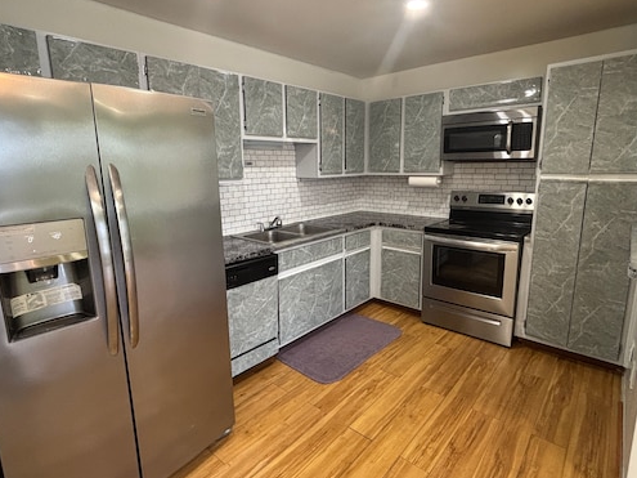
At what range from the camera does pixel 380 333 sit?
10.9 ft

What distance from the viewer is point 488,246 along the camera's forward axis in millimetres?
2986

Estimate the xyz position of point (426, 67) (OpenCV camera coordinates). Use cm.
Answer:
(116, -185, 375)

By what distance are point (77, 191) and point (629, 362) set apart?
10.2 feet

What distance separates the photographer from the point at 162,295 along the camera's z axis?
5.37 ft

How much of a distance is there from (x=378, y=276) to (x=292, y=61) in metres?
2.38

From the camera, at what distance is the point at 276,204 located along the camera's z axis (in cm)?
349

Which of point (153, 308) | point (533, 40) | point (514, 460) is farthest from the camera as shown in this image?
point (533, 40)

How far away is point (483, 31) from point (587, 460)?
9.65 feet

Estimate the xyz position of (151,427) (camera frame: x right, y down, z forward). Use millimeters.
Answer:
(-781, 875, 1685)

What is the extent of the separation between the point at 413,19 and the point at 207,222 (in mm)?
2077

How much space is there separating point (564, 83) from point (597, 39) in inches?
25.4

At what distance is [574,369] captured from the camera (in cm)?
272

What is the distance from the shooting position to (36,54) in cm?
173

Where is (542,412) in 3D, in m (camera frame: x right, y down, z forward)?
(1.42, 1.10, 2.26)

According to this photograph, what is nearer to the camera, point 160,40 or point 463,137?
point 160,40

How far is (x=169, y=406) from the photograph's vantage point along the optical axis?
175 cm

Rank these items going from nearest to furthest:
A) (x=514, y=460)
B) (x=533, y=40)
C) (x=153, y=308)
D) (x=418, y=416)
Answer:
(x=153, y=308)
(x=514, y=460)
(x=418, y=416)
(x=533, y=40)

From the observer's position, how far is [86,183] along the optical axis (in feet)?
4.43

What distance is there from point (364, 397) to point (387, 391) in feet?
0.60

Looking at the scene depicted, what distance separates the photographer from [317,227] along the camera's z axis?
3.50m

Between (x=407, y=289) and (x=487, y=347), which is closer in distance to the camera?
(x=487, y=347)

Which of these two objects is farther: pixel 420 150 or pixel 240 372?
pixel 420 150
